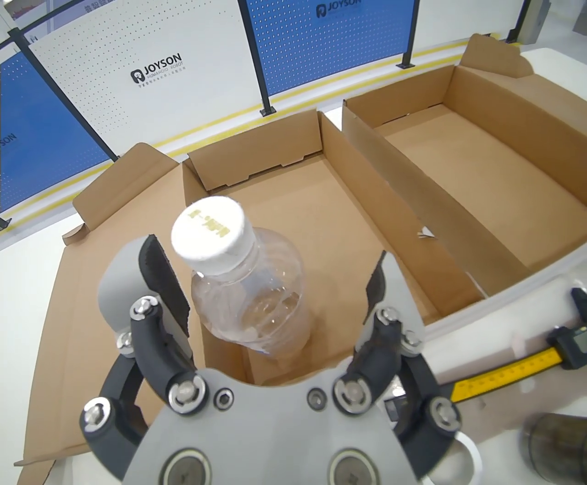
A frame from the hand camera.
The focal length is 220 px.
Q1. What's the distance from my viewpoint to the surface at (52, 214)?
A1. 73in

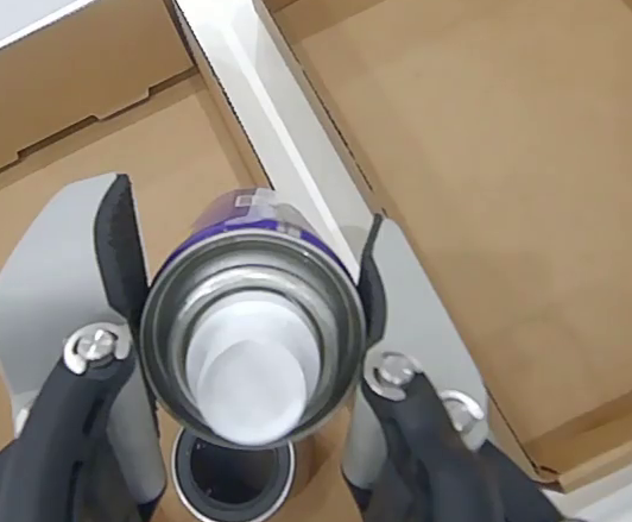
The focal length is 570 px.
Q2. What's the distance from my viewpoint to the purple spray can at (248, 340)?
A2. 4in

